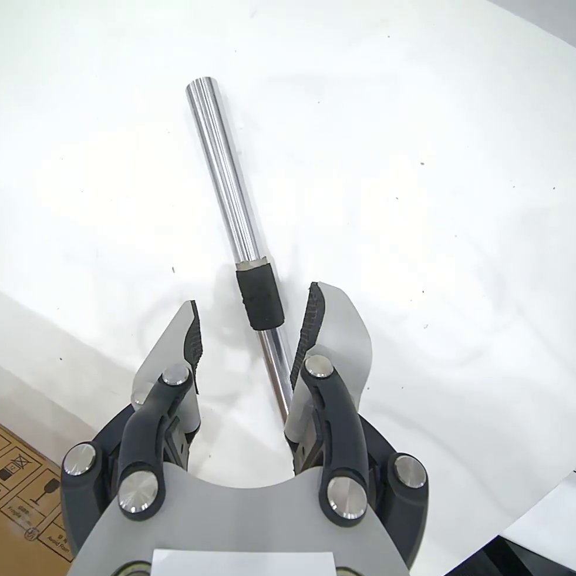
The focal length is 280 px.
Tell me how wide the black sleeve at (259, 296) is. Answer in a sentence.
The real width of the black sleeve at (259, 296) is roughly 1.8 cm.
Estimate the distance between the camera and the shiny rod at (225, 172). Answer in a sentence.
The shiny rod at (225, 172) sits 13.2 cm from the camera.
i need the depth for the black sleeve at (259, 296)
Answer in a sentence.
The z-distance from the camera to the black sleeve at (259, 296) is 14.0 cm.
